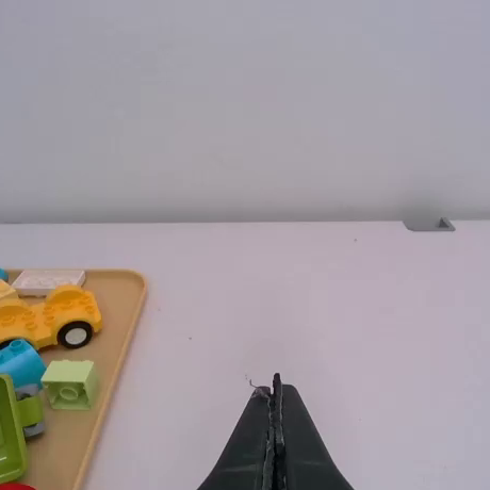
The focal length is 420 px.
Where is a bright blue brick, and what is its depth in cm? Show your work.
Position in the image: (19, 361)
Edges: (0, 349), (39, 388)
Apparent span = sqrt((39 - 0)**2 + (388 - 349)**2) = 55 px
Actual span ~ 4.2 cm
Distance = focal length * actual span / apparent span = 420 * 4.2 / 55 = 32.1 cm
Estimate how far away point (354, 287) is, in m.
0.447
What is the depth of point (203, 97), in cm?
50.8
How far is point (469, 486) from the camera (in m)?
0.267
